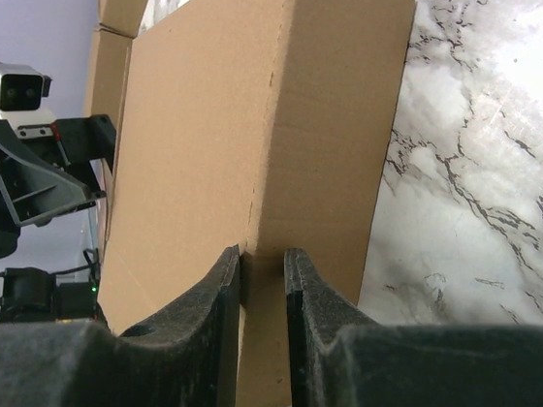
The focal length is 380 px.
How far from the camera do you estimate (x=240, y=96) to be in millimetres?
154

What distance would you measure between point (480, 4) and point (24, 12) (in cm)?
70.9

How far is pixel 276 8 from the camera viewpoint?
0.134m

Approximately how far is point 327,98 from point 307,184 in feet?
0.109

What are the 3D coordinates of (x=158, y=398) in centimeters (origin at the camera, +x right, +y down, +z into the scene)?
(-1.4, 2.4, 4.6)

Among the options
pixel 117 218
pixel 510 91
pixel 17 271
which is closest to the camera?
pixel 510 91

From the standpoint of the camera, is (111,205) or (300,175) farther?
(111,205)

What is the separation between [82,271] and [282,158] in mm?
718

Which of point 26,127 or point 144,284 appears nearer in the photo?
point 144,284

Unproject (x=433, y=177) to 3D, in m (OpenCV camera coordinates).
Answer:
(0.064, -0.010, 0.148)

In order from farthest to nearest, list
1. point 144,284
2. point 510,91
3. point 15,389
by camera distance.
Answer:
point 144,284 → point 510,91 → point 15,389

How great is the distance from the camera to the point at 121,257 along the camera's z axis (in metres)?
0.310

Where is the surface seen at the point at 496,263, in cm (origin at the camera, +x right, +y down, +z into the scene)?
(7.7, 2.0, 12.6)

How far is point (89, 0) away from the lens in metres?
0.636

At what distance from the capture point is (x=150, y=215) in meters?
0.249

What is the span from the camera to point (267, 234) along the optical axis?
13.9 centimetres

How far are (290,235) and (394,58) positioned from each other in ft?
0.286

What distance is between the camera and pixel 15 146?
353mm

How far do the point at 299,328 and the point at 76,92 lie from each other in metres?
0.779

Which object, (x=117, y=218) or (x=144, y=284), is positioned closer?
(x=144, y=284)

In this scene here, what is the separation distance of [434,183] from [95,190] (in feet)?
1.331

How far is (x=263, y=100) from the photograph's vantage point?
139 mm

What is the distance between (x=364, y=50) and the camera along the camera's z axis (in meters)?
0.148
